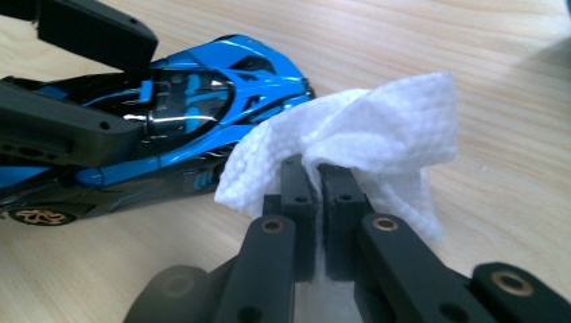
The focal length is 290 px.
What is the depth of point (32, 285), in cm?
12.1
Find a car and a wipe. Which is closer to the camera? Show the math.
Car: pixel (209, 90), depth ~ 12.1 cm
Wipe: pixel (379, 131), depth ~ 7.2 cm
Depths: 7.2 < 12.1
Closer: wipe
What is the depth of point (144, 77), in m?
0.118
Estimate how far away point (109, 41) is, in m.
0.120
